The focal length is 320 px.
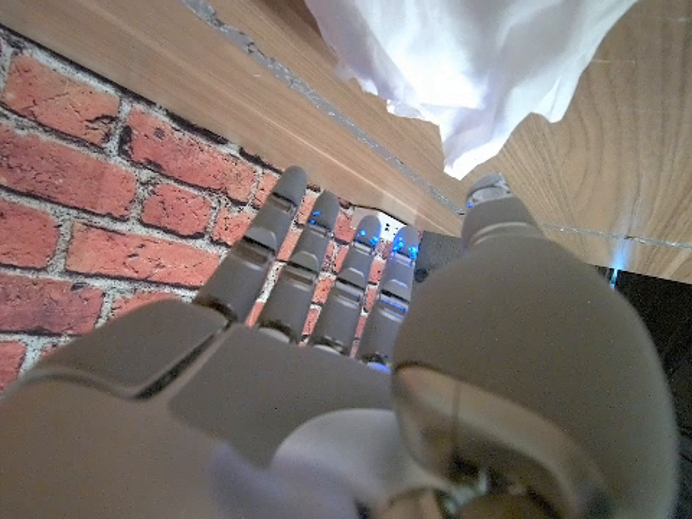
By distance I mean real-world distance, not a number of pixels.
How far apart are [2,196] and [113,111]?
5.31 inches

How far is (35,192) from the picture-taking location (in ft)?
1.15

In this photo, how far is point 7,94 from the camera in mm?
322

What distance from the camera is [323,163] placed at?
44.2 centimetres

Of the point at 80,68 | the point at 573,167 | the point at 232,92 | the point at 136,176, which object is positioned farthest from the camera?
the point at 136,176

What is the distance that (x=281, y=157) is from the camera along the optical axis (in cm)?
48.6

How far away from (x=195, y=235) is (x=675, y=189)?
1.701ft

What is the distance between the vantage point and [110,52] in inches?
11.54

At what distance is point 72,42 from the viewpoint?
0.30m

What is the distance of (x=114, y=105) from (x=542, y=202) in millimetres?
481

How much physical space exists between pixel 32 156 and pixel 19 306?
0.15 metres

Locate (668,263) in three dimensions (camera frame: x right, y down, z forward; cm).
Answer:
(39.0, 0.4, 37.8)

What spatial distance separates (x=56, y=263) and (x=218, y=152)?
0.23 metres

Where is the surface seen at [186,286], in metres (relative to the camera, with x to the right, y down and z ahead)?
(-0.237, 0.037, 0.483)

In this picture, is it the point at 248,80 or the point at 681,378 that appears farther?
the point at 681,378

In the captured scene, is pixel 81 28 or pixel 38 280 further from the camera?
pixel 38 280

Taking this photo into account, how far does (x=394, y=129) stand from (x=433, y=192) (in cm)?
16.2

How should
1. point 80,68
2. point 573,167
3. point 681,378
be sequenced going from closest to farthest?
point 573,167
point 80,68
point 681,378

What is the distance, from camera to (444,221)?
0.56 m

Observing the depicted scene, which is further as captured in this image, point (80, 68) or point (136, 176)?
point (136, 176)

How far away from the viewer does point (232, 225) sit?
517mm

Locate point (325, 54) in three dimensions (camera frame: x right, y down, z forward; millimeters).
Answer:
(-12, -111, 191)

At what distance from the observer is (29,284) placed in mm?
359
